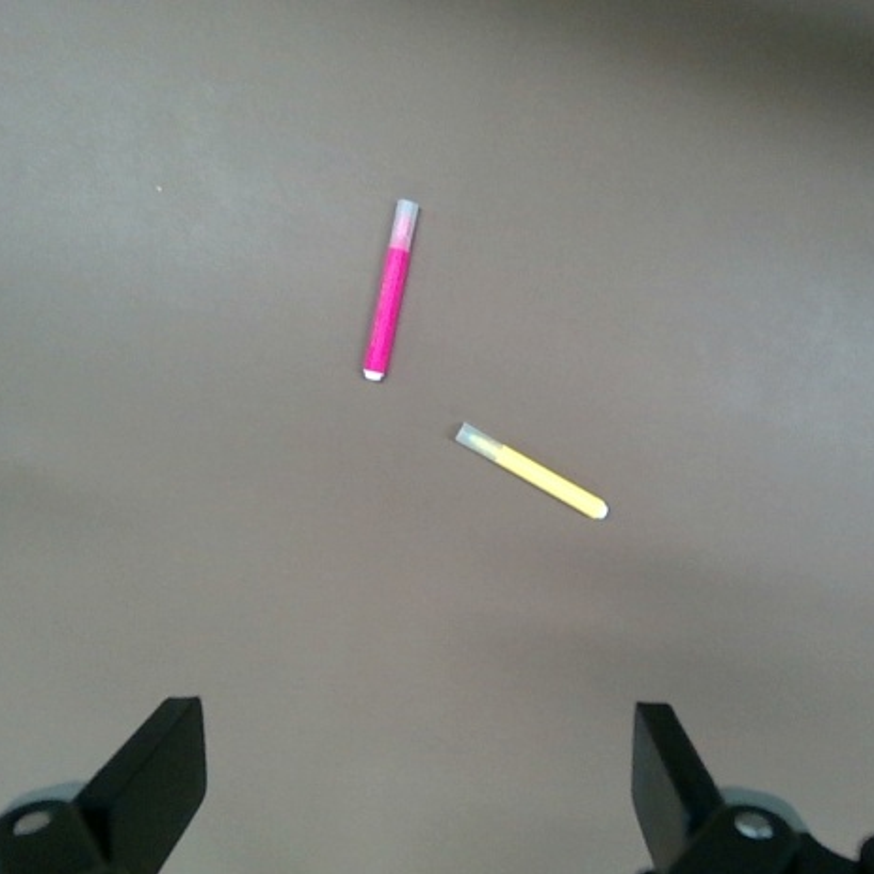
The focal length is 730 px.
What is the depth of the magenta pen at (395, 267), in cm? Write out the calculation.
Physical size ≈ 13.4 cm
Opposite edges: (373, 379), (409, 200)
Apparent size = √((409 − 373)² + (379 − 200)²) = 183 px
Distance = focal length × physical size ÷ apparent size = 730 × 13.4 ÷ 183 = 53.5 cm
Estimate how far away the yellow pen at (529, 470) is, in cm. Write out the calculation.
Physical size ≈ 13.3 cm
Opposite edges: (460, 431), (606, 514)
Apparent size = √((606 − 460)² + (514 − 431)²) = 168 px
Distance = focal length × physical size ÷ apparent size = 730 × 13.3 ÷ 168 = 57.8 cm
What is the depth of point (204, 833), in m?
0.609
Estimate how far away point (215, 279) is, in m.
0.540
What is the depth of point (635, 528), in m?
0.586
